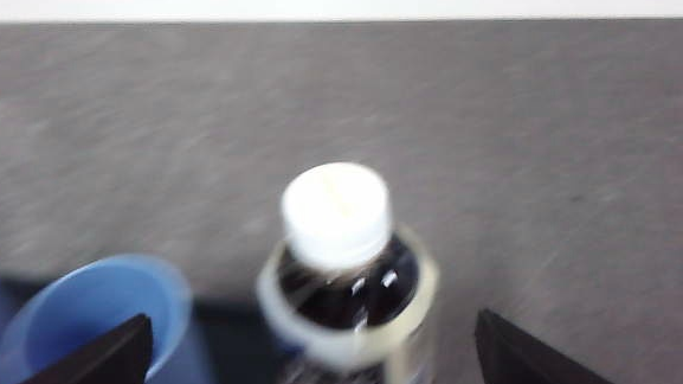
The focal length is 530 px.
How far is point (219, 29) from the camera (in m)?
0.654
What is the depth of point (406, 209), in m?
0.422
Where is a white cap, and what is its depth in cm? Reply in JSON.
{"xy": [334, 205], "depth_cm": 15.3}
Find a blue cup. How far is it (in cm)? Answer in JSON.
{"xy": [103, 294], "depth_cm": 28.1}
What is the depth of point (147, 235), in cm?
42.9
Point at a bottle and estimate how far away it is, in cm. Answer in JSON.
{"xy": [347, 286], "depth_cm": 15.9}
